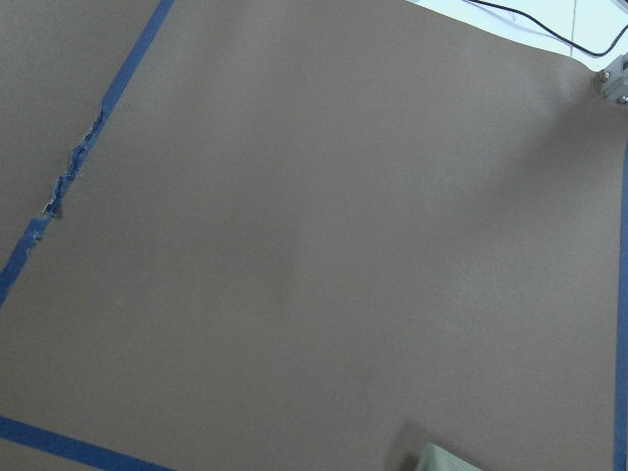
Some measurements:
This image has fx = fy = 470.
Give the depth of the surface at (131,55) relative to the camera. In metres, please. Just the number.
0.343
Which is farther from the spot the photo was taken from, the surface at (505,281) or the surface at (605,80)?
surface at (605,80)
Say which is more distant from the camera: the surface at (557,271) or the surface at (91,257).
surface at (557,271)
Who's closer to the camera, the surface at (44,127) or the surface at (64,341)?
surface at (64,341)
